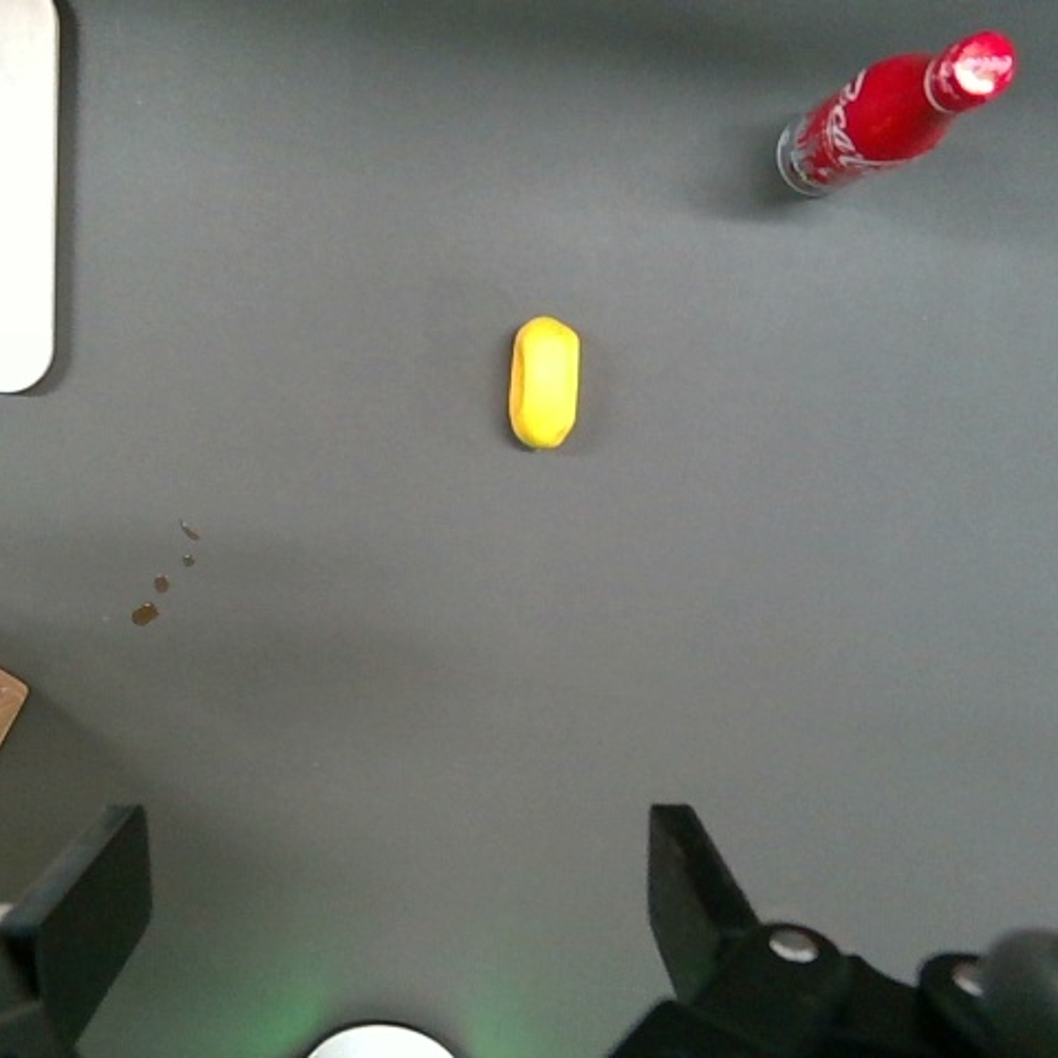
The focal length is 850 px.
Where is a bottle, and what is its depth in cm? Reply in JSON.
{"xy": [895, 111], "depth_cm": 39.6}
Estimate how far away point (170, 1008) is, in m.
0.69
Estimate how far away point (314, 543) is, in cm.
59.6
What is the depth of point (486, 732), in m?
0.62
